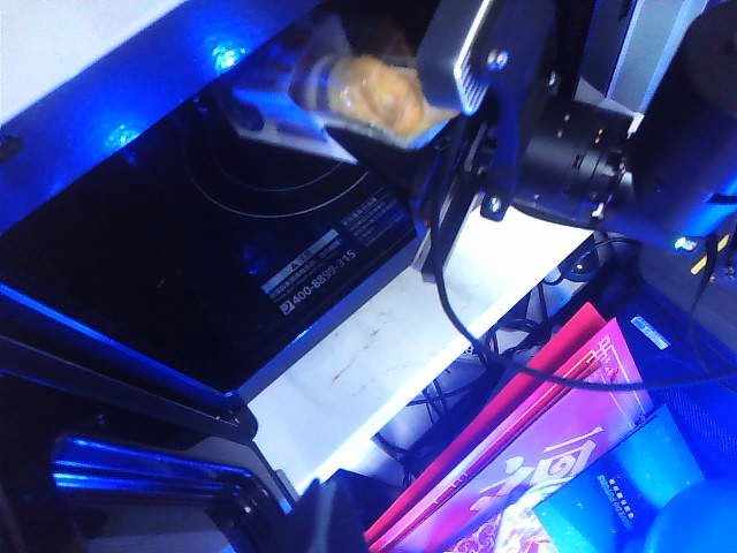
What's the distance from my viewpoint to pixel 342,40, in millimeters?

About 298 mm.

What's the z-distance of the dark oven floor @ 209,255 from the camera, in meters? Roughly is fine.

About 0.35 m.

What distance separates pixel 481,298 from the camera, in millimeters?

About 383 mm.

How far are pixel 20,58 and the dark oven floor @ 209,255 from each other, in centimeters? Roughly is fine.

About 23 cm.

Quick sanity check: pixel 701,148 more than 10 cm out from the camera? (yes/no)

Yes.

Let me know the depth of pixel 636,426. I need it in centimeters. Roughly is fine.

About 70 cm.

